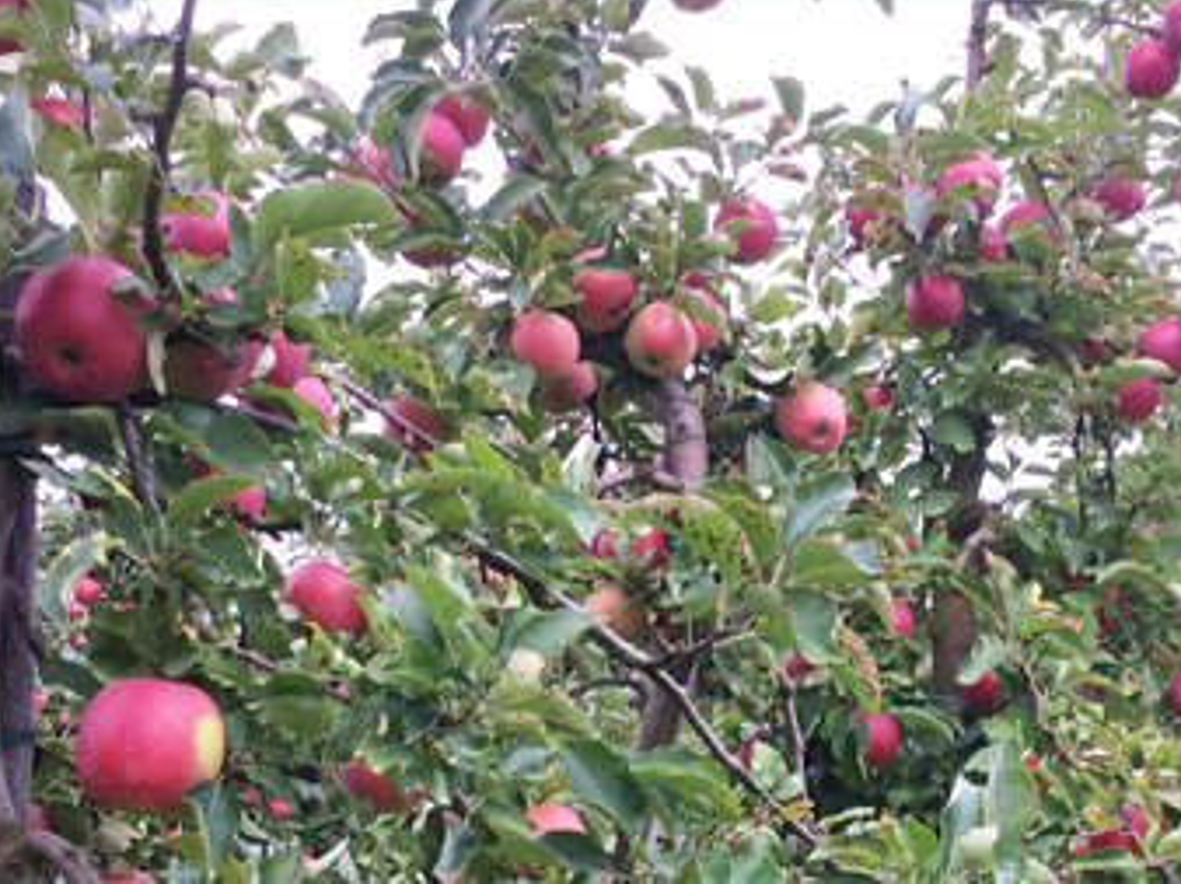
**Question:** which one is more distant the point at (326, 599) or the ripe red apple at (148, 745)
**Answer:** The point at (326, 599) is farther.

**Question:** Tell me the distance from the viewpoint to the point at (162, 728).
**Answer:** It's about 87.6 cm away.

**Question:** Give the depth of the point at (110, 330) relative to the camera.
**Answer:** About 85.1 cm.

